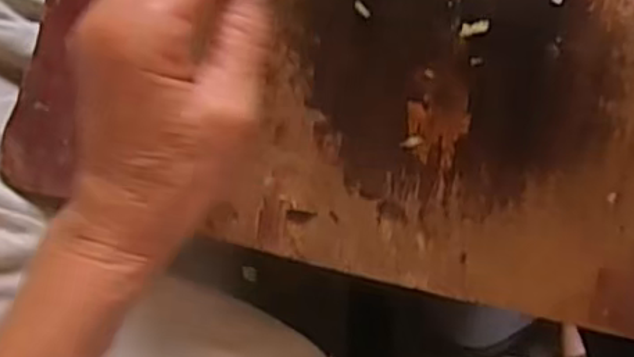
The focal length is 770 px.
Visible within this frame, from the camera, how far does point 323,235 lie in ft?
1.253

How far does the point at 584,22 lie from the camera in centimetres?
35.1

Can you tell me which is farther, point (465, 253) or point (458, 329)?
point (458, 329)

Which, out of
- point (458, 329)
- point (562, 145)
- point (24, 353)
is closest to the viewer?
point (24, 353)

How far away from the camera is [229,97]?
281 mm

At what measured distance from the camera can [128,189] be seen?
27.7cm

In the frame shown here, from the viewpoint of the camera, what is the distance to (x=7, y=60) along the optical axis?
16.33 inches

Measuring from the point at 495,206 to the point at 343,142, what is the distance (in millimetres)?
79

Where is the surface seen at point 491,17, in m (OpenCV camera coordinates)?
(0.082, -0.075, 0.356)

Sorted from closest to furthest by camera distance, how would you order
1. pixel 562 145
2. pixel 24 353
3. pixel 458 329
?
1. pixel 24 353
2. pixel 562 145
3. pixel 458 329

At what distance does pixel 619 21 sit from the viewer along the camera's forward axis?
0.350m

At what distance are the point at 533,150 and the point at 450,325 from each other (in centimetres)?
36.2

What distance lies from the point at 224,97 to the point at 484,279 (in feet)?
0.561

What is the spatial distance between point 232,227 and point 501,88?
0.147m

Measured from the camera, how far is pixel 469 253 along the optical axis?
1.237 feet

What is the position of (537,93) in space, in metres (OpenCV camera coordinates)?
(0.104, -0.040, 0.360)

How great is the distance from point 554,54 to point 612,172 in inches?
2.43

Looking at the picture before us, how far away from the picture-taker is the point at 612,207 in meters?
0.365

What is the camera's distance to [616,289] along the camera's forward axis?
1.217ft

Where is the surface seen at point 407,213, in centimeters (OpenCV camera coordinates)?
(4.4, 1.6, 37.8)

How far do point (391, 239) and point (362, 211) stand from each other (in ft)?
0.064

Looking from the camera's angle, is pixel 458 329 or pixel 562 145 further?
pixel 458 329

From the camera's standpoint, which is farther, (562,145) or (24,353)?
(562,145)
